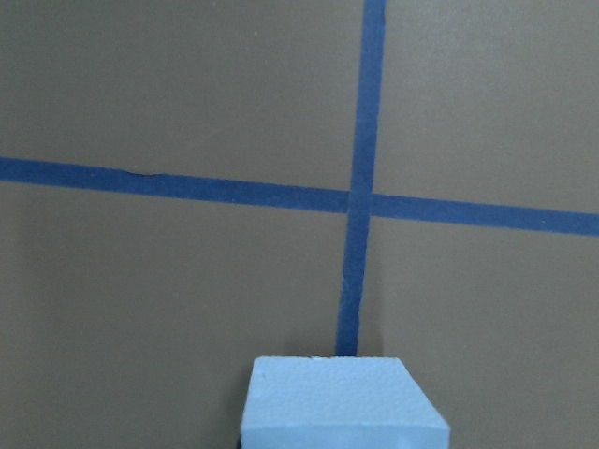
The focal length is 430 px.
<question>Say whether point <140, 320> is located less than 3 in from the camera that shot this.
A) No B) Yes</question>
<answer>A</answer>
<question>How far off is point <140, 320> from point <245, 112>?
A) 4 in B) 7 in</question>
<answer>A</answer>
<question>Kindly provide the distance between point <566, 299> and point <74, 249>.
A) 8 in B) 1 in C) 2 in D) 4 in</question>
<answer>A</answer>
<question>Depth reading at point <166, 36>?
A) 15 in B) 3 in C) 7 in D) 31 in</question>
<answer>C</answer>
